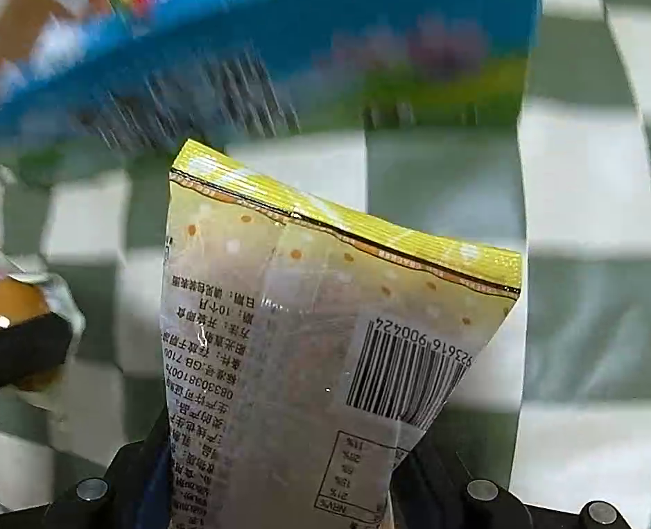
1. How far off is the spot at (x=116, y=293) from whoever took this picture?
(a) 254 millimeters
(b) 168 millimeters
a
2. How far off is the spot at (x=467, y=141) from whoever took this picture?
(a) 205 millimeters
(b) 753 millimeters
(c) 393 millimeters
a
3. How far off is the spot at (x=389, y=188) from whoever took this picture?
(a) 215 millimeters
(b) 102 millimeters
a
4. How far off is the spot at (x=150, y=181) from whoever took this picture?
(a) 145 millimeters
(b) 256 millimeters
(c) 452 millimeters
b
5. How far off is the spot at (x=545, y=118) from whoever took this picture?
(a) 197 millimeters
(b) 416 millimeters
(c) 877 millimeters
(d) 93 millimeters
a
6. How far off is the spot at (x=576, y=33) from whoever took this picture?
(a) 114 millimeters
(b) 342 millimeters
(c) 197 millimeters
c
